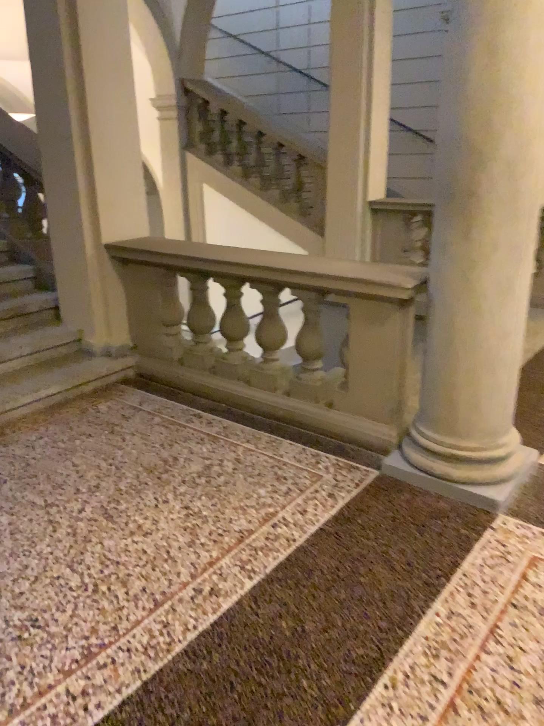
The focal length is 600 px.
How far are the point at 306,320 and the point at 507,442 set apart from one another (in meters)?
1.16

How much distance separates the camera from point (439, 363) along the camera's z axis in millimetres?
2496

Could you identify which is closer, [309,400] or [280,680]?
[280,680]

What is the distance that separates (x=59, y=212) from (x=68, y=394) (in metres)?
1.16

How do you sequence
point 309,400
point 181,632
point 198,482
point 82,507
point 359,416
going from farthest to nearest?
point 309,400
point 359,416
point 198,482
point 82,507
point 181,632

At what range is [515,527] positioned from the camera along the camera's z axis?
2.37m

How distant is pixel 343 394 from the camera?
3.05 meters

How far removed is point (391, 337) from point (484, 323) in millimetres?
509

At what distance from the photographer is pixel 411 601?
1.99 m

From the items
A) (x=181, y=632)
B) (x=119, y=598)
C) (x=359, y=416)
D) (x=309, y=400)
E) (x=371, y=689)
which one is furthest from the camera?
(x=309, y=400)

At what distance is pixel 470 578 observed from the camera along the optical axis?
82.0 inches

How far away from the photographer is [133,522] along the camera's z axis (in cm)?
244

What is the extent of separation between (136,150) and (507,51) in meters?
2.28

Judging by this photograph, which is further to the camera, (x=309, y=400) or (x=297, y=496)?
(x=309, y=400)

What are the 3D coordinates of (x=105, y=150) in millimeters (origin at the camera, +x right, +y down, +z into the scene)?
(-989, -1218, 3596)

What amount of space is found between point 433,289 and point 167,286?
176 centimetres

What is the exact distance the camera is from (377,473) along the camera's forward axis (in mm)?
2750

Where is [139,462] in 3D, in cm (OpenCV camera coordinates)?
(-63, 51, 289)

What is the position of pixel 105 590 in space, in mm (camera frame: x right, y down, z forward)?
(-568, 803, 2066)

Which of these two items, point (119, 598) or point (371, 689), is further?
point (119, 598)

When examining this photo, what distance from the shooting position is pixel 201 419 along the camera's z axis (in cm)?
333

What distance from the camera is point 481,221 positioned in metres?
2.25

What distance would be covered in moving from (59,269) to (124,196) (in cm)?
70
